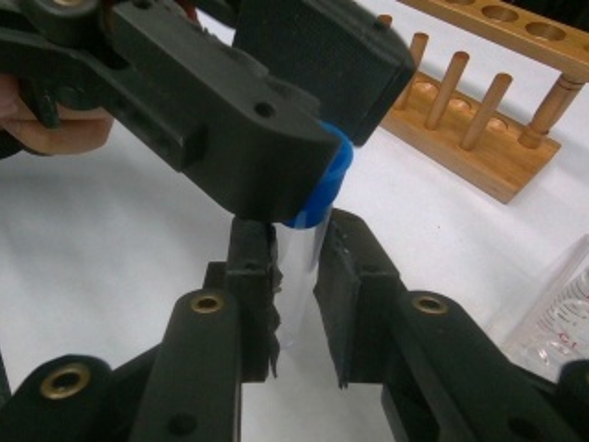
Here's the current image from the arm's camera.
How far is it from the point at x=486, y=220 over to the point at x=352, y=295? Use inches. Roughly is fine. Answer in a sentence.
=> Taking depth into account, the point at x=486, y=220 and the point at x=352, y=295 are 9 inches apart.
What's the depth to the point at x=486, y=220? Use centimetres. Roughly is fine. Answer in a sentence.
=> In camera coordinates, the point at x=486, y=220 has a depth of 28 centimetres.
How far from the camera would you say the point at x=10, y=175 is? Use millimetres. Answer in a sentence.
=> From the lens, the point at x=10, y=175 is about 266 millimetres away.
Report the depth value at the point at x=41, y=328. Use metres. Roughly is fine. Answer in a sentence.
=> The range from the camera to the point at x=41, y=328 is 0.20 metres.
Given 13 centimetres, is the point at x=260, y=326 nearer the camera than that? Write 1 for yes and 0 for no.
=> 1
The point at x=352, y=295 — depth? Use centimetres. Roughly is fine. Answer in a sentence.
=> From where the picture was taken, the point at x=352, y=295 is about 8 centimetres away.
